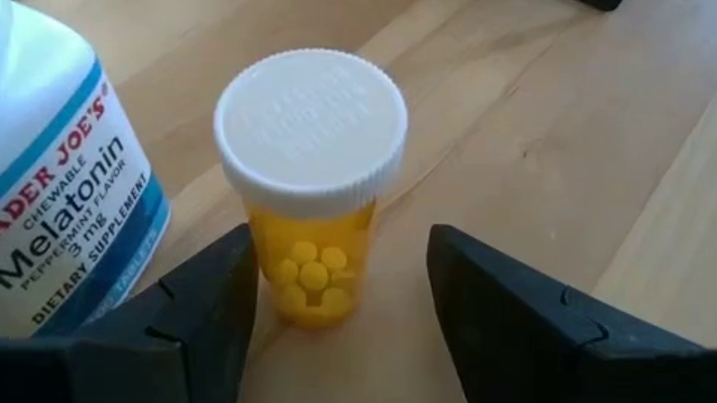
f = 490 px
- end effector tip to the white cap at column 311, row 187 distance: 49 millimetres
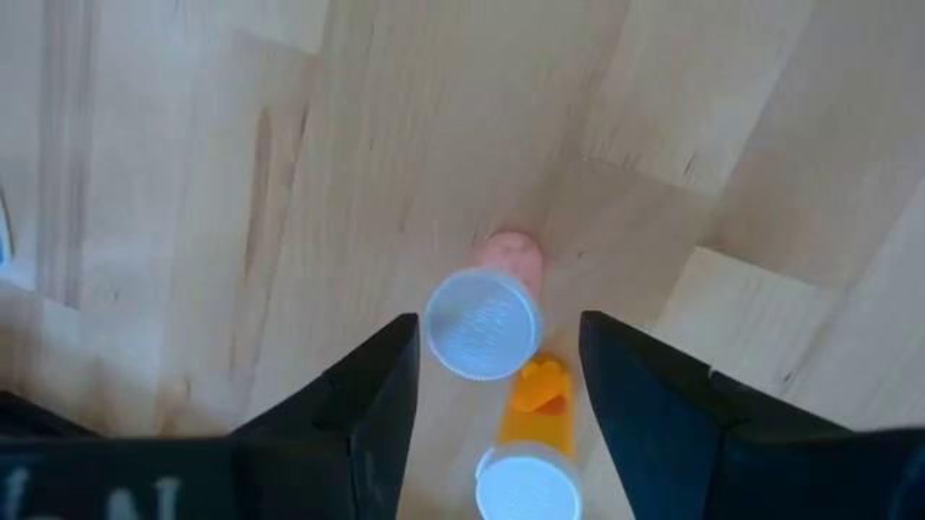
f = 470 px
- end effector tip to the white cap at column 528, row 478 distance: 34 millimetres
